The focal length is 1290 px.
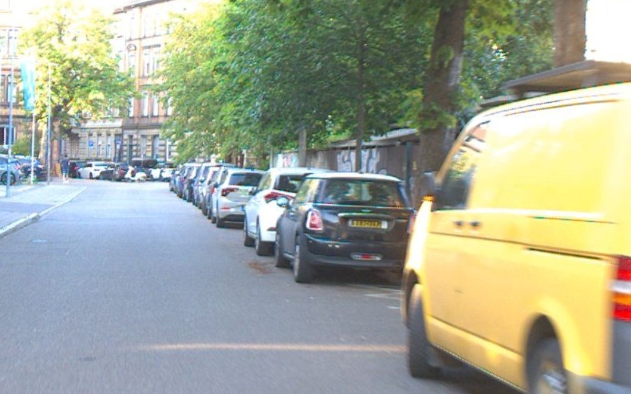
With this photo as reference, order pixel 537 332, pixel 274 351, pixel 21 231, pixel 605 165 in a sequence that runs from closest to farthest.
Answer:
1. pixel 605 165
2. pixel 537 332
3. pixel 274 351
4. pixel 21 231

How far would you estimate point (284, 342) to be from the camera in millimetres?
11064

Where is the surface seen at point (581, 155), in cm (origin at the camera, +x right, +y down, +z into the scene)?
(138, -21, 693)

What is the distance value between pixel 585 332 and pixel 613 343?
0.87ft

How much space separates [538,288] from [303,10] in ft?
73.4

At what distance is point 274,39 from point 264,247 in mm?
13258

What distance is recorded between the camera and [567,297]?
264 inches

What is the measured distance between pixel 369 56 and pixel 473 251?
26833 mm

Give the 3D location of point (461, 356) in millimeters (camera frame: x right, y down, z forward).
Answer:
(1023, 1075, 9366)

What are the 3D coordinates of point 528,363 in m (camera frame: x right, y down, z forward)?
(1.17, 0.87, 7.37)

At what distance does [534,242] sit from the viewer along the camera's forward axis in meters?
7.28

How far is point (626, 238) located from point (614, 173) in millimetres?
458

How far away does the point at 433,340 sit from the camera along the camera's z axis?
371 inches

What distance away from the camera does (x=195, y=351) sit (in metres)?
10.2

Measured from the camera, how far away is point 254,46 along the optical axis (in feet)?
110

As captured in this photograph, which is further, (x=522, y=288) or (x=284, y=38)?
(x=284, y=38)

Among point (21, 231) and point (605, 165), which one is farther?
point (21, 231)

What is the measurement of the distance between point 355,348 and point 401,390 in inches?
79.9

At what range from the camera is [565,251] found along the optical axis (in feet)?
22.4

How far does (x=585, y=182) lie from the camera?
6746mm

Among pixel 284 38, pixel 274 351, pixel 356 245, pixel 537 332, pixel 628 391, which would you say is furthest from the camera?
pixel 284 38

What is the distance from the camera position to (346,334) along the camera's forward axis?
1177cm

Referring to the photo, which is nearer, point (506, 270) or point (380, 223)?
point (506, 270)
